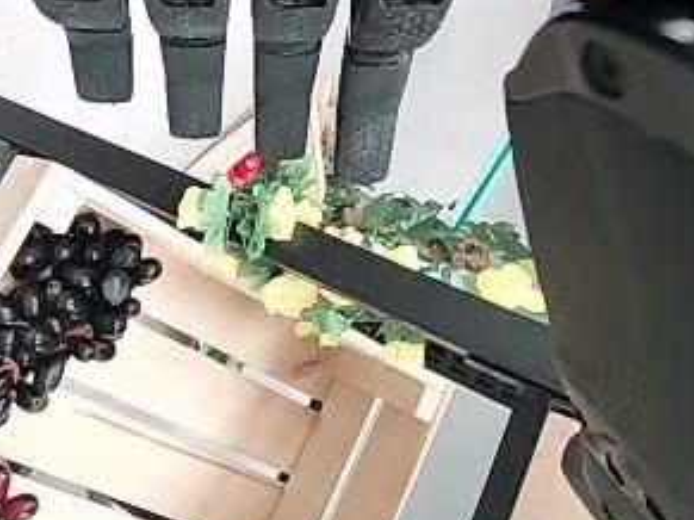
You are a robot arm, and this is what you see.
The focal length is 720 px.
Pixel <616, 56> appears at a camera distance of 6.3 cm.
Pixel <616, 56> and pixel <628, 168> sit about 1.0 cm from each other.
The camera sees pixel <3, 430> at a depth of 48.9 cm.
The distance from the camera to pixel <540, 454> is 36.1 cm.
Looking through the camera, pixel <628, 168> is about 6.7 cm away.
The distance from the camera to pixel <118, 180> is 46.4 cm.
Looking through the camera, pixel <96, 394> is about 53.4 cm away.
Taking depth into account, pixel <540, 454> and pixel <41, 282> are 30.8 cm apart.
